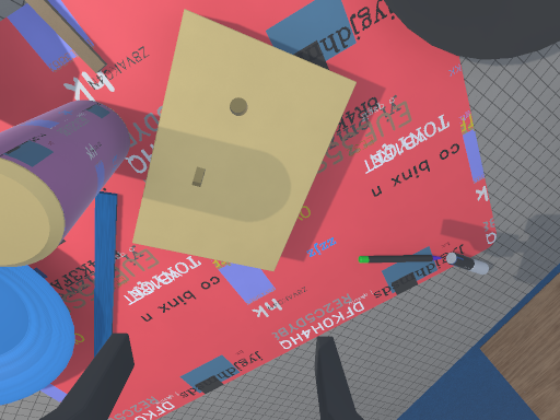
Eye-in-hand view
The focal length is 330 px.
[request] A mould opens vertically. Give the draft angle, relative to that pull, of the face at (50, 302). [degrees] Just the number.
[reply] 63
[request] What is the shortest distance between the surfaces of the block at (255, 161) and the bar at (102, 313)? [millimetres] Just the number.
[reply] 19
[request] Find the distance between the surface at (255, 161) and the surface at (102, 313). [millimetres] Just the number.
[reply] 219
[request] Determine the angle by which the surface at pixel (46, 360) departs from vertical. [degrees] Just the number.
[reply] 63
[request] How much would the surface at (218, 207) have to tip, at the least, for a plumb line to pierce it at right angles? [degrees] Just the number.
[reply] 0
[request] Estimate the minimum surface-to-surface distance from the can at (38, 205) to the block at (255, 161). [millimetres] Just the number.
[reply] 19
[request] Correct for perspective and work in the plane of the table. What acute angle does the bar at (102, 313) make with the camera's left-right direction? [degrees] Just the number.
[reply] 76
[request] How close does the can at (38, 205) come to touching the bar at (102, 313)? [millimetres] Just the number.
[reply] 20
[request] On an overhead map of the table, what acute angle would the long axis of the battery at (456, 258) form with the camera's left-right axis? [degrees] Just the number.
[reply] 24
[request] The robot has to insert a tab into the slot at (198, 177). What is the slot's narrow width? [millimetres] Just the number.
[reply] 7
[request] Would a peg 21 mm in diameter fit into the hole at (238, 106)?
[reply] No.
